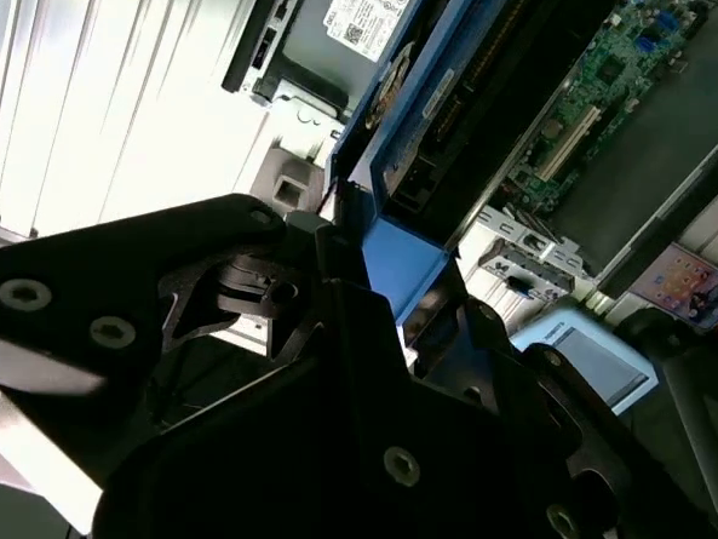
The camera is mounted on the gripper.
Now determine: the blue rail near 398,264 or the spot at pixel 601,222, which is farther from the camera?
The spot at pixel 601,222 lies farther out.
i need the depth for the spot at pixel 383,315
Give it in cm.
The depth is 9.3 centimetres.
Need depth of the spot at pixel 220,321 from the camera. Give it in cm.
Its depth is about 10.4 centimetres.
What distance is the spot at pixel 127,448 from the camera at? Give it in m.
Estimated at 0.063 metres.
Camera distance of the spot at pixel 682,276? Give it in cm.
That's 59.8 centimetres.
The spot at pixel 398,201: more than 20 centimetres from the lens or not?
no
